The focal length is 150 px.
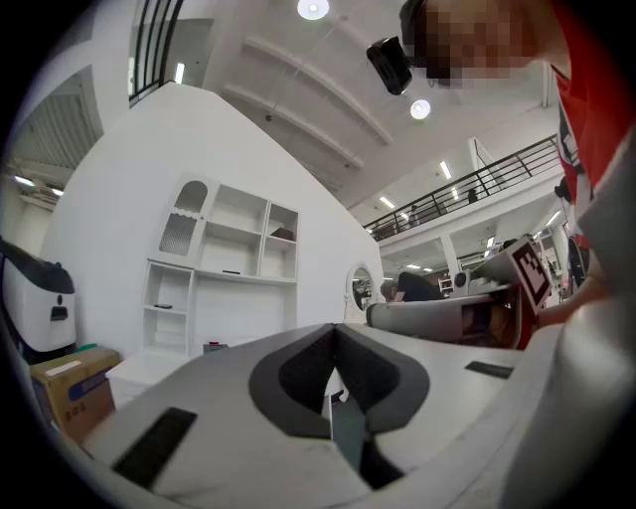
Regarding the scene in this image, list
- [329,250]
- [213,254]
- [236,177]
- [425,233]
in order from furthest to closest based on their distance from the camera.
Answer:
[425,233] → [329,250] → [236,177] → [213,254]

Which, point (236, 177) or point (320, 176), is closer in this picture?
point (236, 177)

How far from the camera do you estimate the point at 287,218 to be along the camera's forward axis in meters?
1.305

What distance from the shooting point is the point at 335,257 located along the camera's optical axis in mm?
1755

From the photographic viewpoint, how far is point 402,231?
4043 mm

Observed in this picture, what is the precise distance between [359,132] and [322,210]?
14.643 feet

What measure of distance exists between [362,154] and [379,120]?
1379 millimetres

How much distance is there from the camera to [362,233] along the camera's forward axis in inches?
90.75

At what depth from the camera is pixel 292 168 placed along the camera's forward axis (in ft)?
5.674

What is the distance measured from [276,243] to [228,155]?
42.33 inches

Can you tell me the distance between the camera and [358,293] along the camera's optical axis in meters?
1.816

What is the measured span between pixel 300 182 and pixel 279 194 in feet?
1.328

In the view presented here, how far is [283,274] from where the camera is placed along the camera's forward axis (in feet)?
4.122

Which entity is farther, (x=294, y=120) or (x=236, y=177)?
(x=294, y=120)

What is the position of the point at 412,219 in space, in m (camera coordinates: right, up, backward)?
(2.776, 1.065, -4.095)

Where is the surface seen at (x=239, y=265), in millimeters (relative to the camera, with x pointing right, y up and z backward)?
(-634, -92, -1082)

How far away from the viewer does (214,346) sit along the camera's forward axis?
0.659 m

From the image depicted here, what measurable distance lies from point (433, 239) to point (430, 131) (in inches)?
152.42

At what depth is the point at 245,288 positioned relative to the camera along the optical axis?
1.066m

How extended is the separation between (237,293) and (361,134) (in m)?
5.826

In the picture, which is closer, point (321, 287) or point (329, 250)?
point (321, 287)

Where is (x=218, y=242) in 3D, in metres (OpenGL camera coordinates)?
(-0.788, 0.092, -1.011)

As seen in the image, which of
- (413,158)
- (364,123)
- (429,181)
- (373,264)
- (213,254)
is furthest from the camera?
(429,181)
